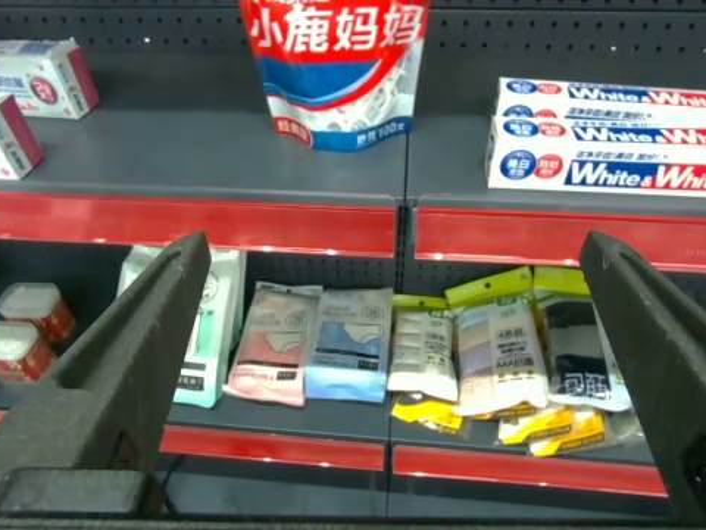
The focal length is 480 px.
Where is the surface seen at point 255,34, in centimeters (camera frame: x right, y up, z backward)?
(-7.6, 17.8, -37.7)

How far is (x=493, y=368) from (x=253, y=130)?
451mm

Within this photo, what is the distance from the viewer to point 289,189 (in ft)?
1.23

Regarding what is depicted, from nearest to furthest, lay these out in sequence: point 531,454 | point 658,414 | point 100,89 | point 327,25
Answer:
point 658,414, point 327,25, point 100,89, point 531,454

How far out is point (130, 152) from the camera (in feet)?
1.41

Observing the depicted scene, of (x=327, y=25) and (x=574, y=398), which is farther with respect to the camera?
(x=574, y=398)

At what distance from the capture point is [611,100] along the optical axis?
0.39 m

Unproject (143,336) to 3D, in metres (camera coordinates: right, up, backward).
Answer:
(-0.040, -0.014, -0.093)

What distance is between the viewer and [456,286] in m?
0.82

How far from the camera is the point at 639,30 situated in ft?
1.80

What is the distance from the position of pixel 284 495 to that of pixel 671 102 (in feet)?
2.27

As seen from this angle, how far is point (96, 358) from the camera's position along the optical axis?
0.291 ft

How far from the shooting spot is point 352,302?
794mm

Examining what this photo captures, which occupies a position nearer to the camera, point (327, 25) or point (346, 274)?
point (327, 25)

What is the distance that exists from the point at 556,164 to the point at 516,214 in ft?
0.15

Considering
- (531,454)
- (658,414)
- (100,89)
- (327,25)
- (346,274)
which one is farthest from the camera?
(346,274)

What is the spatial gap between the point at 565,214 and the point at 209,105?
35.7cm

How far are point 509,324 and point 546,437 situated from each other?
16.1 cm

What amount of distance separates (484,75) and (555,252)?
0.886 feet

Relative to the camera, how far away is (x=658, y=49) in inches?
22.15

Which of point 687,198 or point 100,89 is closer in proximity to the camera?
point 687,198

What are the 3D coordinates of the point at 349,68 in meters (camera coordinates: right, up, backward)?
(-0.003, 0.151, -0.376)

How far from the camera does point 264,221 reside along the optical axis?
1.218ft
